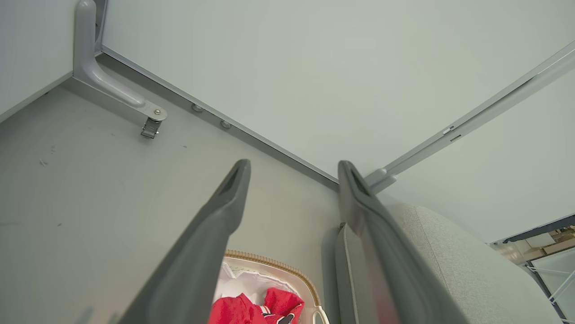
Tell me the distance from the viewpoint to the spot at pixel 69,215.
About 0.418 m.
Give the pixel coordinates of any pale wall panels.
314,68
